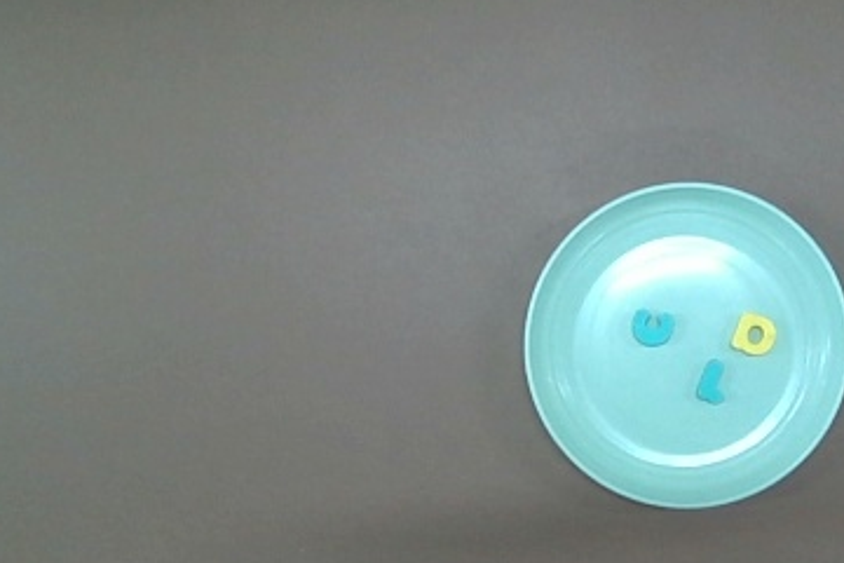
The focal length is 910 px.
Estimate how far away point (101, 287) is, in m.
0.587
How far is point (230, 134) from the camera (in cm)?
57.7
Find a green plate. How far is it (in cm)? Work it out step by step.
Location: (688, 334)
Opposite edges: (688, 184), (688, 507)
Span in pixels = 507 - 184 = 323 px
Physical span: about 19.8 cm
Distance from the camera = focal length * physical span / span in pixels = 910 * 19.8 / 323 = 55.8 cm
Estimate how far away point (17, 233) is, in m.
0.586
